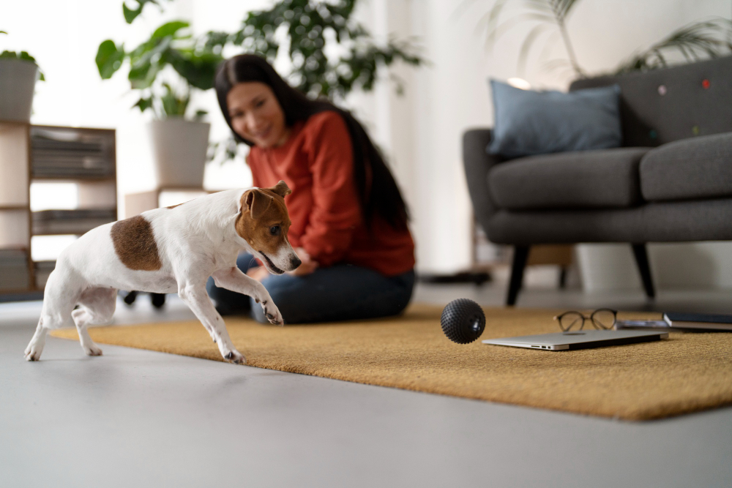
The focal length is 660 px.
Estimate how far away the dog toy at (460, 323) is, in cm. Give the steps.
Edges: (462, 298), (462, 343)
Actual span ≈ 9.6 cm
Span in the image = 343 - 298 = 45 px
Depth = focal length * actual span / span in the image = 660 * 9.6 / 45 = 140.8 cm
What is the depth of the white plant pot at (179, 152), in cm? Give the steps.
Edges: (179, 117), (179, 187)
Actual span ≈ 33.0 cm
Span in the image = 187 - 117 = 70 px
Depth = focal length * actual span / span in the image = 660 * 33.0 / 70 = 311.1 cm
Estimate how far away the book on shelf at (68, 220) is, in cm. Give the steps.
Edges: (31, 221), (115, 220)
Actual span ≈ 34.9 cm
Span in the image = sqrt((115 - 31)^2 + (221 - 220)^2) = 84 px
Depth = focal length * actual span / span in the image = 660 * 34.9 / 84 = 274.2 cm
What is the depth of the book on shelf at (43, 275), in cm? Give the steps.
Edges: (42, 260), (42, 290)
Actual span ≈ 11.6 cm
Span in the image = 290 - 260 = 30 px
Depth = focal length * actual span / span in the image = 660 * 11.6 / 30 = 255.2 cm
